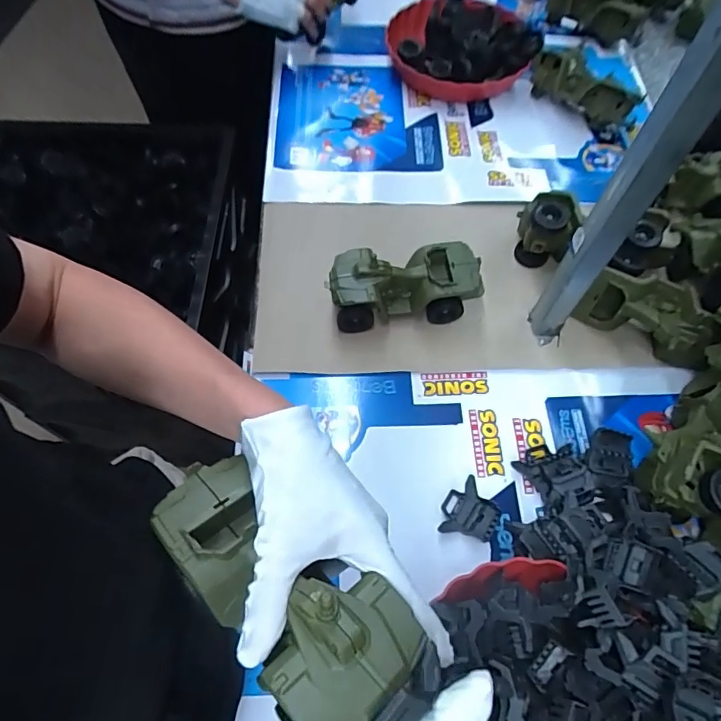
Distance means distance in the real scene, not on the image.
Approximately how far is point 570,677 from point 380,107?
81.1 cm

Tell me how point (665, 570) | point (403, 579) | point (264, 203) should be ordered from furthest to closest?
1. point (264, 203)
2. point (665, 570)
3. point (403, 579)

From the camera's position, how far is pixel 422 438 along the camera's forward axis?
0.552 metres

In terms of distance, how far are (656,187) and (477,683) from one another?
0.404m

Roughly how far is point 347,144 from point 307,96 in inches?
5.65

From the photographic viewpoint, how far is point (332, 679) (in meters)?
0.229

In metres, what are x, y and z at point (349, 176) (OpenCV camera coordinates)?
(-0.017, -0.271, 0.740)

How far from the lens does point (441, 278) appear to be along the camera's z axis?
0.602m

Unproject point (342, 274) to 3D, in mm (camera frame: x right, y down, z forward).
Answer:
(-22, -99, 577)

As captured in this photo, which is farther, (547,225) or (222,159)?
(222,159)

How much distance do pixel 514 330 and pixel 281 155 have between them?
438mm

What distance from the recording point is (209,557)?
27.3cm

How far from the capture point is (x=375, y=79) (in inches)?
32.83

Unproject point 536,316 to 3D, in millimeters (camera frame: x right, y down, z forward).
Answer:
(217, -53, 613)

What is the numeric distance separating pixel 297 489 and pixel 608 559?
0.319 metres

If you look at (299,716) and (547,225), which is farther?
(547,225)

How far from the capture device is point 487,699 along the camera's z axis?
0.226 metres

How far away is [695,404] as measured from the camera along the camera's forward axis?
520mm

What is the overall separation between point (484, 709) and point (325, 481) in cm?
13.8

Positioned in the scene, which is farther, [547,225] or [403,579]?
[547,225]

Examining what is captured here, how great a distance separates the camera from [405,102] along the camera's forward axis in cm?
81.2

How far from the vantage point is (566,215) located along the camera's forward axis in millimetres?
624

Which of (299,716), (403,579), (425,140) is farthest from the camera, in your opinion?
(425,140)
